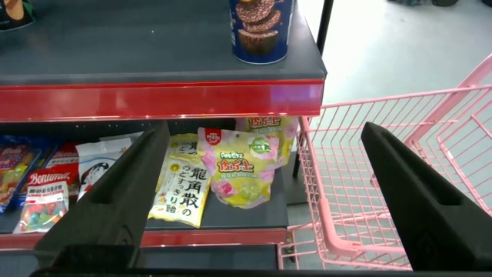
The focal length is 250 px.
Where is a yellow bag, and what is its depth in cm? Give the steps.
Position in the image: (238, 154)
Edge pixels: (204, 166), (274, 172)
Size in pixels = √((274 - 204)² + (172 - 166)²) = 70 px
True size ≈ 15.7 cm
Depth = focal length × true size / size in pixels = 250 × 15.7 / 70 = 56.1 cm
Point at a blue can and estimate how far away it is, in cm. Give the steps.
Position in the image: (260, 16)
Edge pixels: (231, 32), (288, 32)
Size in pixels = 288 - 231 = 57 px
True size ≈ 6.0 cm
Depth = focal length × true size / size in pixels = 250 × 6.0 / 57 = 26.3 cm
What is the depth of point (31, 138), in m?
0.743
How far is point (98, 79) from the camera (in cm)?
26.4
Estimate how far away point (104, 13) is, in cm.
39.5
